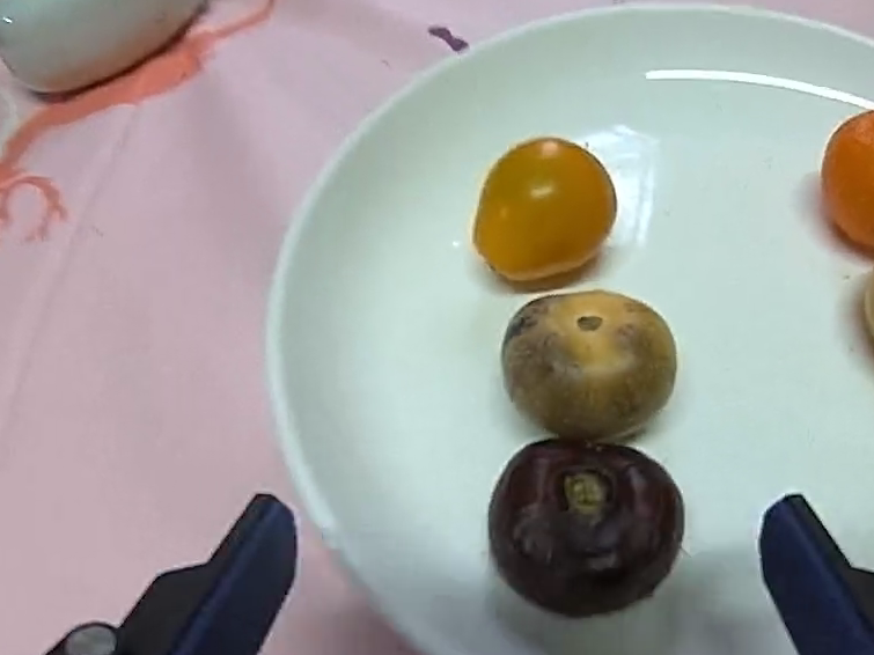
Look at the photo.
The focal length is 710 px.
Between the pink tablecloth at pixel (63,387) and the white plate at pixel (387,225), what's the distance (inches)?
4.9 inches.

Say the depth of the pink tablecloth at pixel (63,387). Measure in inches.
8.0 inches.

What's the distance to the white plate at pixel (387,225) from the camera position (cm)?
21.3 centimeters.

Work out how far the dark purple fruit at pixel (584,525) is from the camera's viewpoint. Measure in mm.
139 millimeters.

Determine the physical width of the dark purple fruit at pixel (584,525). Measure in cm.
4.1 centimeters.

